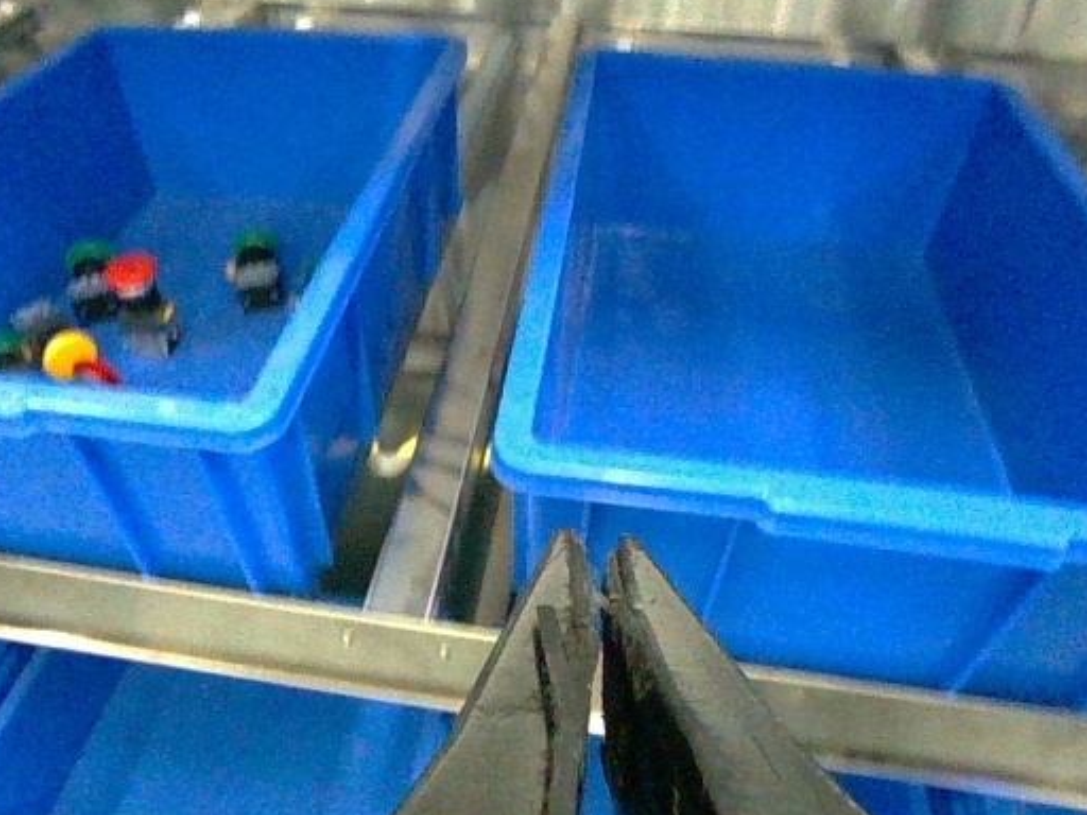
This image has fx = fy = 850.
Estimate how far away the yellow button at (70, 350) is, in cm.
59.2
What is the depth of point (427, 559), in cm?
49.2
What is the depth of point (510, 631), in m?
0.08
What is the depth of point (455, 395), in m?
0.58
